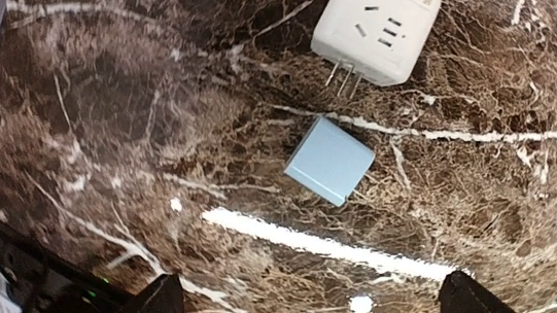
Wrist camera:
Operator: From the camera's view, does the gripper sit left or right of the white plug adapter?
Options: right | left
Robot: left
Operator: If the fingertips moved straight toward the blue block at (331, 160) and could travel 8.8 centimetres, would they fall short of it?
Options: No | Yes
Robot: Yes
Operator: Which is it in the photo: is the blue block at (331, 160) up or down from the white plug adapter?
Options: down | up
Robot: down
